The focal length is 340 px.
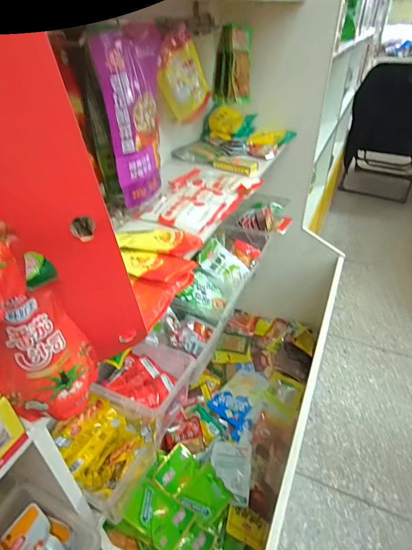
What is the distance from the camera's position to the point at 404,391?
161.0 cm

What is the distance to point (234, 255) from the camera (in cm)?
106.0

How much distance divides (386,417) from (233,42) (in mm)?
1554

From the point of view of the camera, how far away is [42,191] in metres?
0.256

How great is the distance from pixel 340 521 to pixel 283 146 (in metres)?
1.310

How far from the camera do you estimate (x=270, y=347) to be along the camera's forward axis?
64.56 inches

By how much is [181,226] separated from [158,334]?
0.262 meters

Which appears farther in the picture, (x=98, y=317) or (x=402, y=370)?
(x=402, y=370)

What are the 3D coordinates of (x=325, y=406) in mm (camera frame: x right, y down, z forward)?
(542, 592, 1552)

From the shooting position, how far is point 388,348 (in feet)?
6.004

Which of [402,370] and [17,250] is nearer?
[17,250]

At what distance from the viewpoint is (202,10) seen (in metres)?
1.018

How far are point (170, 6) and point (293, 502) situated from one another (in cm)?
165.2

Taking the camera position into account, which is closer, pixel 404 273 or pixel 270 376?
pixel 270 376

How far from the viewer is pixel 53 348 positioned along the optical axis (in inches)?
12.57

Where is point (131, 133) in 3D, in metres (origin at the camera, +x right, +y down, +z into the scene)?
(-0.137, -0.261, 0.632)

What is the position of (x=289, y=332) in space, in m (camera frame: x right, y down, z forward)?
(0.403, 0.281, 1.665)

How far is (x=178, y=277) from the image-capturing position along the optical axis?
542 millimetres

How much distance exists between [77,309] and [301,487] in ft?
4.237

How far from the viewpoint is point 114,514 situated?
0.580 m

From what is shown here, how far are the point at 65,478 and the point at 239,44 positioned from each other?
1.109m

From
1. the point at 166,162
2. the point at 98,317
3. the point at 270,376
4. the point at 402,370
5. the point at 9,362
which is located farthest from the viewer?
the point at 402,370

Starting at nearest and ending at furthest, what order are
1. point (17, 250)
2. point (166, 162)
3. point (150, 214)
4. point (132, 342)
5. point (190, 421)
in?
point (17, 250) < point (132, 342) < point (150, 214) < point (166, 162) < point (190, 421)
